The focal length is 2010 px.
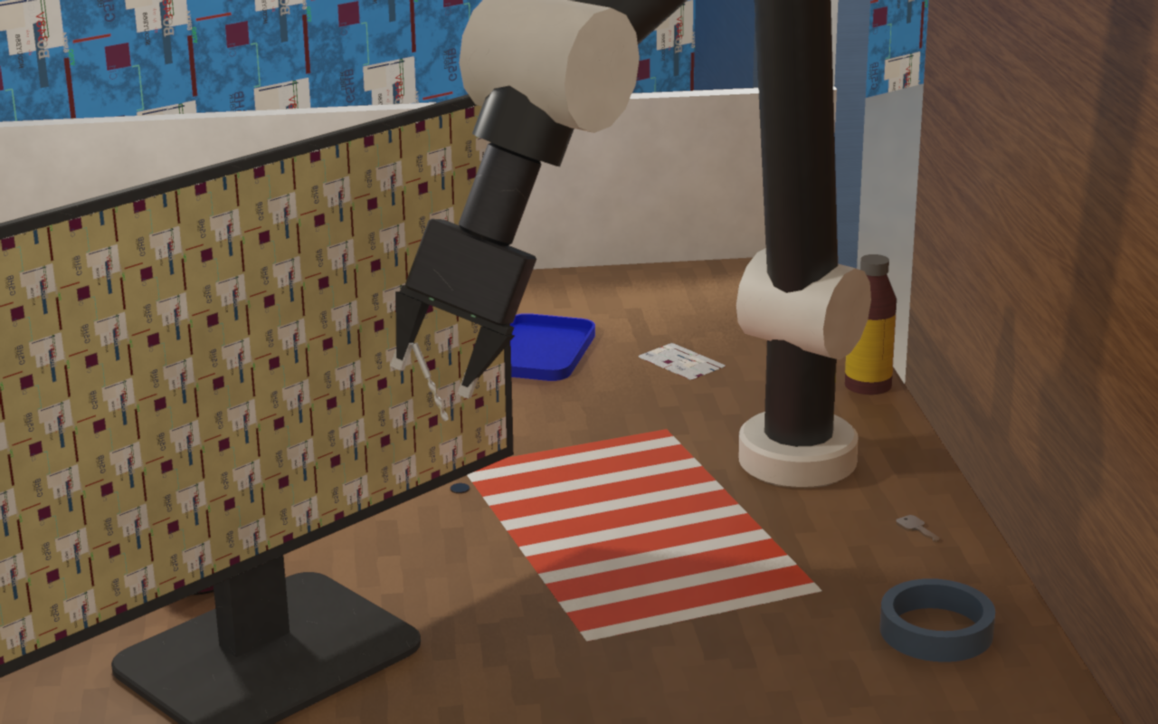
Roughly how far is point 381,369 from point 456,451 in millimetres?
130

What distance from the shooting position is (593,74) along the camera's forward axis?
1432 millimetres

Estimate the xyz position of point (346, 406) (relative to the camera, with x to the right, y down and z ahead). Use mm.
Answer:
(-192, 37, 1663)

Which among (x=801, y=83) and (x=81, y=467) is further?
(x=801, y=83)

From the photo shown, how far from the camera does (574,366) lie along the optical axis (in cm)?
221.9

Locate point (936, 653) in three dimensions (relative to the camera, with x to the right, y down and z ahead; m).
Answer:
(0.298, 0.243, 1.670)

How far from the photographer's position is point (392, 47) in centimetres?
454.3

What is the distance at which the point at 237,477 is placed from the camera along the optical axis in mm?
1602

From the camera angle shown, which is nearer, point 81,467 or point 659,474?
point 81,467

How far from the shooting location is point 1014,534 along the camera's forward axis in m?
2.229

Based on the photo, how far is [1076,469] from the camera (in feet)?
6.636

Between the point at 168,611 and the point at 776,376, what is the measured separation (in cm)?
61.6

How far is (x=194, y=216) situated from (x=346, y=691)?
0.415 m

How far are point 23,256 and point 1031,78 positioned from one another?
1.118m

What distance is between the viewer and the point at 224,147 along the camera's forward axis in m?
2.383

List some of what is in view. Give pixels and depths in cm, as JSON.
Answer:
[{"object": "tray", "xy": [548, 346], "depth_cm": 226.9}]

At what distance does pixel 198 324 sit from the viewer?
153.1cm

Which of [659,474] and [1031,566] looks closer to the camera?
[659,474]
